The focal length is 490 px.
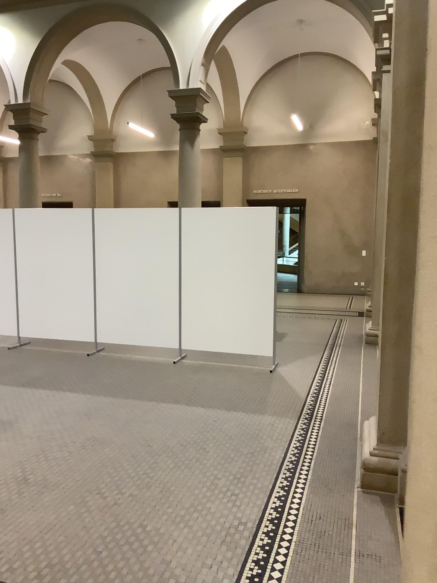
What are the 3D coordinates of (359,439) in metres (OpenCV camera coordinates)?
(1.02, 1.11, 3.50)

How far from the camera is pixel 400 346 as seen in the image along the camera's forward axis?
10.2 feet

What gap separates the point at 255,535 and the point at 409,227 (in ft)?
6.71

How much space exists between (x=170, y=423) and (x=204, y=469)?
82 centimetres

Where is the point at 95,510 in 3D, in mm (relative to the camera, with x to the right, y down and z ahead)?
(-696, 1283, 2770)

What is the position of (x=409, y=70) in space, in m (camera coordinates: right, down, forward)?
(1.18, -1.32, 2.99)

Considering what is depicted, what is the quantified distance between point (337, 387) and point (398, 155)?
2581 mm

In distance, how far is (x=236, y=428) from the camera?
156 inches

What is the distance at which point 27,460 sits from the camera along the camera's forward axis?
336cm

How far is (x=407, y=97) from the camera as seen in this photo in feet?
9.75

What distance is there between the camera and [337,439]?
3.77 m

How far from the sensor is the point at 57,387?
4.77 m

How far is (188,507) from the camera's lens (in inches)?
111

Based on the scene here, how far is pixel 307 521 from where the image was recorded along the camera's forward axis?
8.81 ft

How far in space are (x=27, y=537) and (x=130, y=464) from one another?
2.88ft

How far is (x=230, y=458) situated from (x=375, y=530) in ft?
3.70

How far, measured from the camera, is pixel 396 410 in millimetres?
3020
